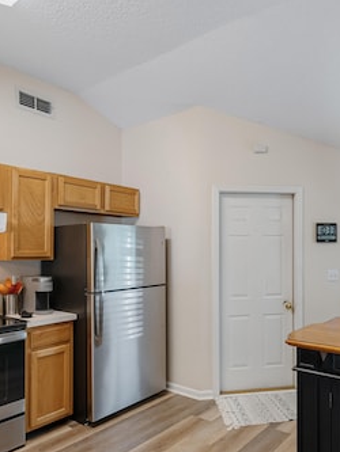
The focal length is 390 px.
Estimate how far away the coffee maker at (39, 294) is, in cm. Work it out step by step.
Edge pixels: (37, 275), (37, 312)
Physical span ≈ 30.7 cm
Span in pixels = 312 − 275 = 37 px
Depth = focal length × physical span ÷ span in pixels = 390 × 30.7 ÷ 37 = 323.6 cm
